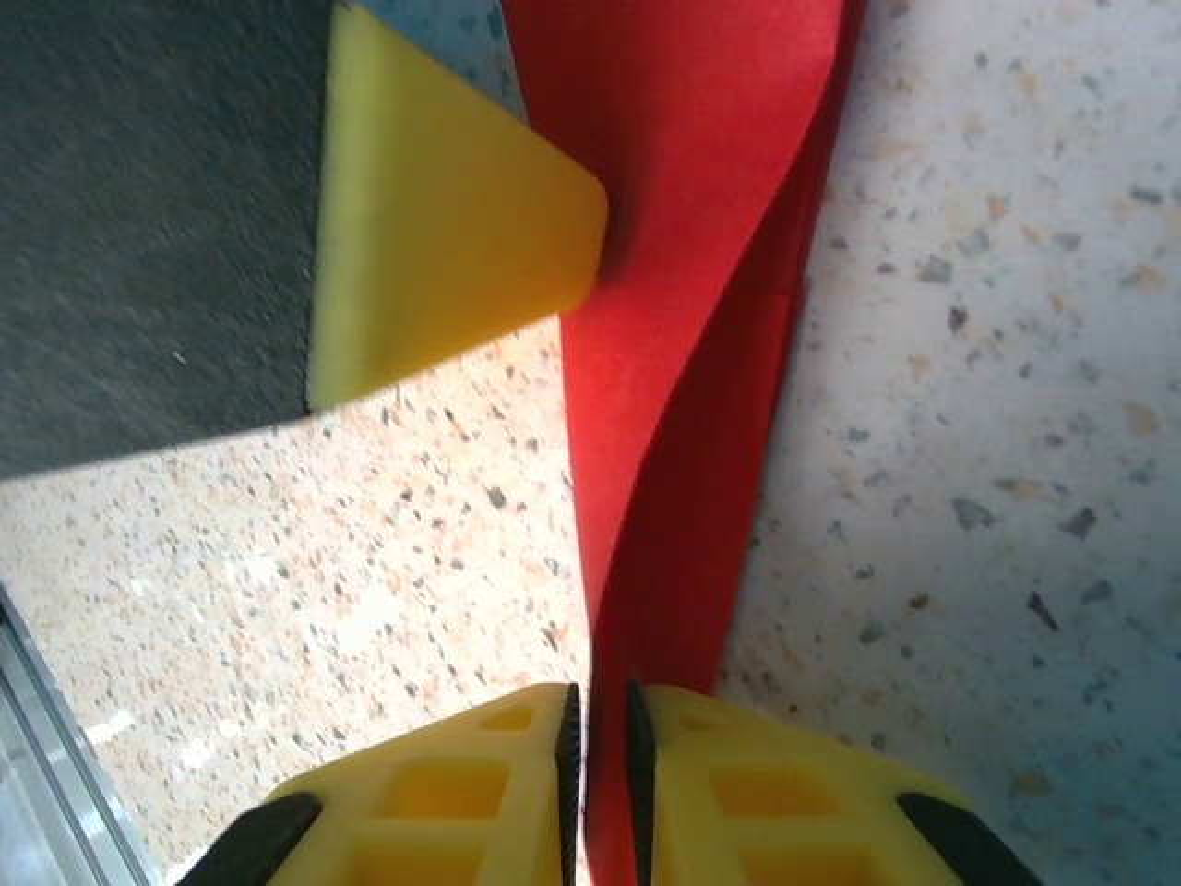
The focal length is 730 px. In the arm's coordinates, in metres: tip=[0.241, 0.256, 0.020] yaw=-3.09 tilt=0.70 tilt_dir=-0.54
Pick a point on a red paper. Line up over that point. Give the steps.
Red paper: pixel (698, 106)
Spot straight below the gripper: (606, 717)
Gap right in the image: about 0.009 m
Gap up in the image: about 0.077 m
Image right, in the arm's axes = (cos(yaw), sin(yaw)) = (cos(-3.09), sin(-3.09)) = (-0.999, -0.052)
Image up, in the arm's axes = (-sin(yaw), cos(yaw)) = (0.052, -0.999)
Move = gap right * image right + gap up * image up = 0.009 * (-0.999, -0.052) + 0.077 * (0.052, -0.999) = (-0.005, -0.077) m
New position = tip + move = (0.241, 0.256) + (-0.005, -0.077) = (0.236, 0.179) m
Distance to move = sqrt((-0.005)^2 + (-0.077)^2) = 0.077 m
Already lined up (within 0.02 m)? 0.077 >= 0.02, so no
